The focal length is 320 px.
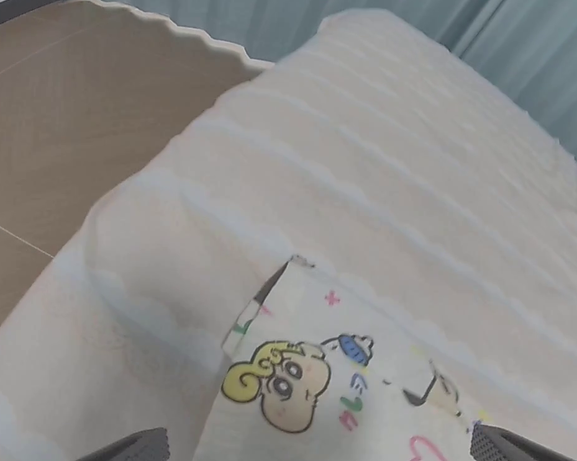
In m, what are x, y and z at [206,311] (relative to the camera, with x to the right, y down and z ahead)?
(-0.040, 0.038, 0.150)

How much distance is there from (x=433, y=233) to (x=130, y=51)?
1.224m

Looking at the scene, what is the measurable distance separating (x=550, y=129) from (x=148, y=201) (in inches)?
54.62

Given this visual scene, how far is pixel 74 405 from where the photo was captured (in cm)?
10.6

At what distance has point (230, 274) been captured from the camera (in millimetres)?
166

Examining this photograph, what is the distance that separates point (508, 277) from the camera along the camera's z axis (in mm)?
247

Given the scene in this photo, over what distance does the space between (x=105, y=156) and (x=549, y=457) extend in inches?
34.55

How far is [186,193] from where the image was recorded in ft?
0.629

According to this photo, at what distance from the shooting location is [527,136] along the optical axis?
58.4cm

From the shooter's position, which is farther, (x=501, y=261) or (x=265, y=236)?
(x=501, y=261)

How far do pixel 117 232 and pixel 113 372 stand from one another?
76 millimetres

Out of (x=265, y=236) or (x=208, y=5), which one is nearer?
(x=265, y=236)

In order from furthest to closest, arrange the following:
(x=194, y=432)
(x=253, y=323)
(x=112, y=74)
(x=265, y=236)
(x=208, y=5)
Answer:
(x=208, y=5) → (x=112, y=74) → (x=265, y=236) → (x=253, y=323) → (x=194, y=432)

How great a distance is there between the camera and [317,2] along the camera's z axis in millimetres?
1013

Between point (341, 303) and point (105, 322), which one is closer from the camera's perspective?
point (105, 322)

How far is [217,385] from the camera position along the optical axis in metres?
0.129

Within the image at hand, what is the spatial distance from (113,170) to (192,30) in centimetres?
86.8

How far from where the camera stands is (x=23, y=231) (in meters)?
0.551

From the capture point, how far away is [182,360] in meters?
0.132

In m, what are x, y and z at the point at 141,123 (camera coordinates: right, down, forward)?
(-0.399, -0.295, 0.832)

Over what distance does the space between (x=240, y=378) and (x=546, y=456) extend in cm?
11.0

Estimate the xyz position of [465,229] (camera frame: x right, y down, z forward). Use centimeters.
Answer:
(15.8, -0.4, 26.5)

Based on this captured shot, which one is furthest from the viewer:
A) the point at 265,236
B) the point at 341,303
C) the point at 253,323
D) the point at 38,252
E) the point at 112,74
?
the point at 112,74
